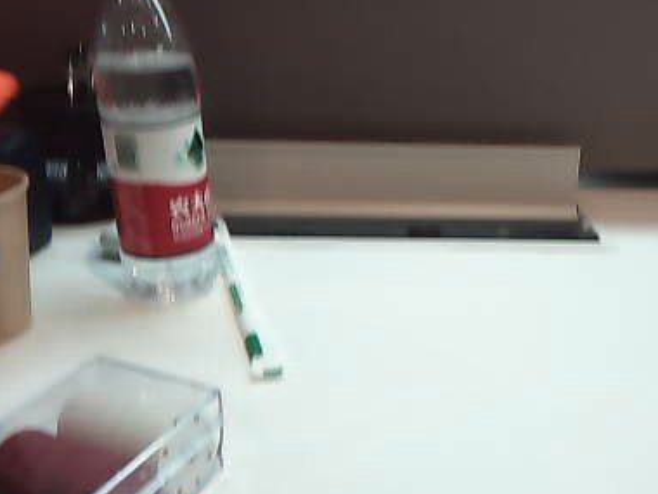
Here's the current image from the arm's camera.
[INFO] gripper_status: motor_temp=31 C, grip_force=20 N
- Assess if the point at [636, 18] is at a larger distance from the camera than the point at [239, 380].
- Yes.
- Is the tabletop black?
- No, it's white.
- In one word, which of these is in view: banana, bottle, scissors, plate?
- Bottle
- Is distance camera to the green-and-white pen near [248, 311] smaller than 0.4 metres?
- No.
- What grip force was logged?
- 20 N
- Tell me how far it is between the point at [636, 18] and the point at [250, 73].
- Approx. 0.350 metres.
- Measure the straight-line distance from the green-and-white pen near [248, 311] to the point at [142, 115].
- Approx. 0.142 metres.
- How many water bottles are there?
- There is one water bottle.
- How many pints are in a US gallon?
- Eight pints
